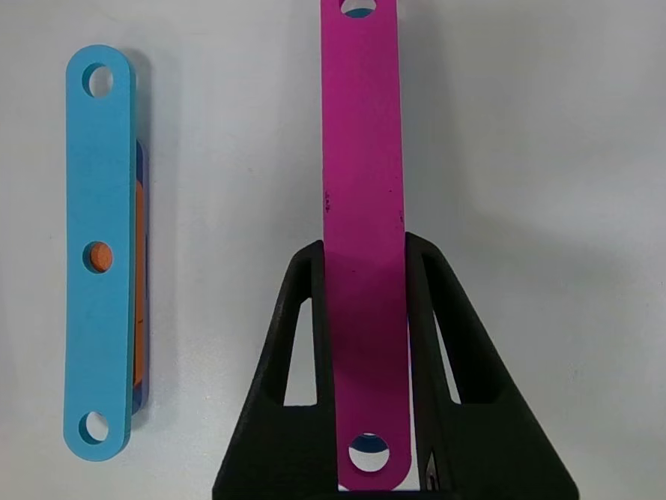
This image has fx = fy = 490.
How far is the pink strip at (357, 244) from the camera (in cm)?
12.1
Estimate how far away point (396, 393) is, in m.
0.12
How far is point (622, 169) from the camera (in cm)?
12.9
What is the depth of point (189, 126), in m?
0.15
